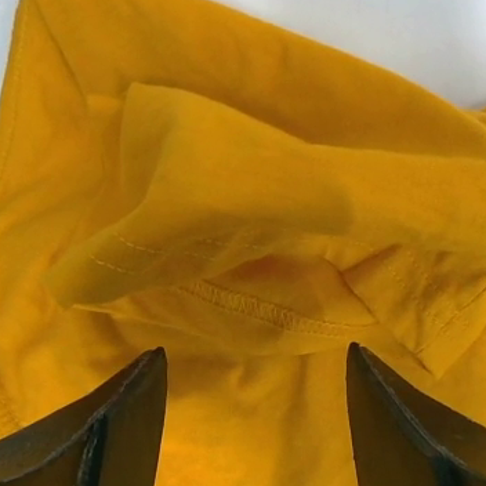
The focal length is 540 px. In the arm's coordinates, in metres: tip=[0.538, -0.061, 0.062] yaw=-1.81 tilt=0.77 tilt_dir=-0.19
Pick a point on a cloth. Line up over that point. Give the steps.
Cloth: pixel (214, 188)
Going straight down, the gripper lands at: (259, 341)
Offset right in the image ≈ -0.008 m
Offset up in the image ≈ 0.046 m
Image right, in the arm's axes = (cos(yaw), sin(yaw)) = (cos(-1.81), sin(-1.81)) = (-0.237, -0.972)
Image up, in the arm's axes = (-sin(yaw), cos(yaw)) = (0.972, -0.237)
Move = offset right × image right + offset up × image up = -0.008 × (-0.237, -0.972) + 0.046 × (0.972, -0.237) = (0.047, -0.003) m
Goal = tip + move = (0.538, -0.061) + (0.047, -0.003) = (0.585, -0.064) m
Length of the move = √(0.047² + (-0.003)²) = 0.047 m
Already lined up (within 0.02 m)? 0.047 ≥ 0.02, so no
